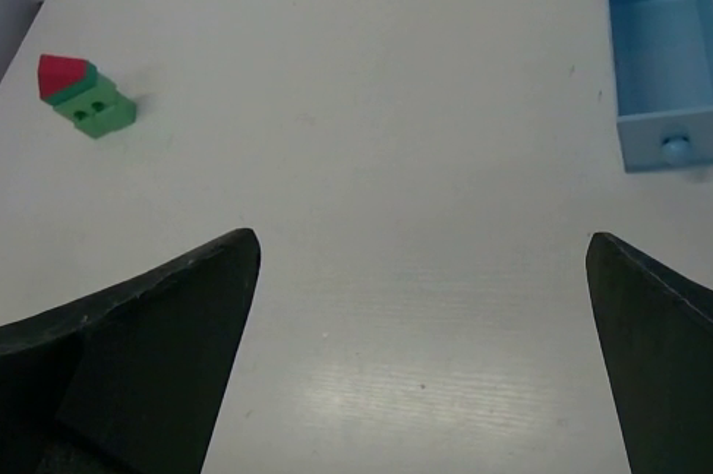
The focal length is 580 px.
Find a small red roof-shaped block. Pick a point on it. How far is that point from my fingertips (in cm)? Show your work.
Where the fingertips would meet: at (419, 245), depth: about 14.9 cm
Small red roof-shaped block: at (59, 72), depth: about 60.6 cm
Forward = object depth - fingertip depth = 60.6 - 14.9 = 45.7 cm
Right of the fingertips: about -40.2 cm
Down from the fingertips: about -12.5 cm
Straight-line distance = sqrt(forward^2 + right^2 + down^2) = sqrt(45.7^2 + (-40.2)^2 + (-12.5)^2) = 62.1 cm
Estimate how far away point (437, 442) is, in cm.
38.8
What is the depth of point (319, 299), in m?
0.47
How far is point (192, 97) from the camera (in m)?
0.65
